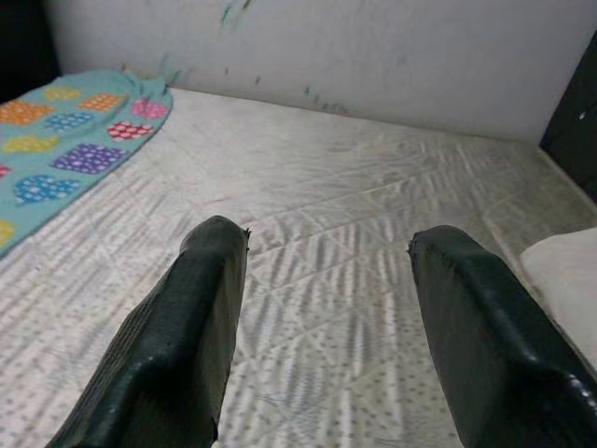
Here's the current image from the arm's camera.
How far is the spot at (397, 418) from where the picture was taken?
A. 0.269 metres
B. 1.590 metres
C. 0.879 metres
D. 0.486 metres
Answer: D
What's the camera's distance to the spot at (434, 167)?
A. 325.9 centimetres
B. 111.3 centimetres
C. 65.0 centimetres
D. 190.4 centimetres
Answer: B
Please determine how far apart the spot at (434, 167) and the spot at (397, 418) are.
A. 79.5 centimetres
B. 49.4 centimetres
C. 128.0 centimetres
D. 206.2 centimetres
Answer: A
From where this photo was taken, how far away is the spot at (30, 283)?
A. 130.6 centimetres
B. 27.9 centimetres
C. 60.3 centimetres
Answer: C
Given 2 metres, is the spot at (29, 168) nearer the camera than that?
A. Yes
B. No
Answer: A
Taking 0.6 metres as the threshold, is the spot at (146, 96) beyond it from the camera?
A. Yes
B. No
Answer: A
